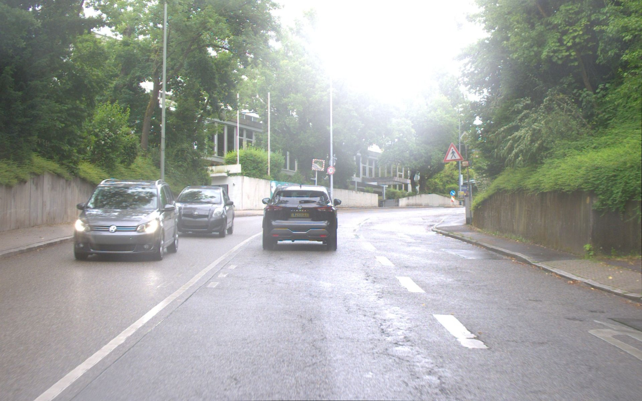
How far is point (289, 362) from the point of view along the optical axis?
9724 mm

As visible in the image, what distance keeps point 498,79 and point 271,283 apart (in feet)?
74.3

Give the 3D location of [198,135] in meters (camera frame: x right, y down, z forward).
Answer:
(-6.85, -3.44, 65.33)

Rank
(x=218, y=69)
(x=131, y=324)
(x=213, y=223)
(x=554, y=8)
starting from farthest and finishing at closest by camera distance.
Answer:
(x=218, y=69)
(x=213, y=223)
(x=554, y=8)
(x=131, y=324)

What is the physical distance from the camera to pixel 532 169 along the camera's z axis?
1267 inches

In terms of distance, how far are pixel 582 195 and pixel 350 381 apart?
18.7 meters

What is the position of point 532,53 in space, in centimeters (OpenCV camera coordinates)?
(572, -380, 3069)

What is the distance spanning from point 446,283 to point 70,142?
23.9m

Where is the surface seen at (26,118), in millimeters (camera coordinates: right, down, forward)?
(-8414, -2244, 32994)

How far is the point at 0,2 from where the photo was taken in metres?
29.0

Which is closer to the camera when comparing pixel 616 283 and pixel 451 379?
pixel 451 379

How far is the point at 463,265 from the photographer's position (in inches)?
889

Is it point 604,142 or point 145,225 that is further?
point 604,142

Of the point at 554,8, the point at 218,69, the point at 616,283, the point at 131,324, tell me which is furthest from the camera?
the point at 218,69

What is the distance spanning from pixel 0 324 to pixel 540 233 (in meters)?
21.2

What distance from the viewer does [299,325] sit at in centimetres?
1238

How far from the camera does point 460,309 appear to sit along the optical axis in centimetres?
1428

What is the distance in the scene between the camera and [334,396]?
8.26 metres

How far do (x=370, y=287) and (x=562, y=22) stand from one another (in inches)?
614

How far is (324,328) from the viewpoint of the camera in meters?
12.2

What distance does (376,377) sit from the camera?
8928mm

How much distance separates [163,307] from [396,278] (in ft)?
18.4
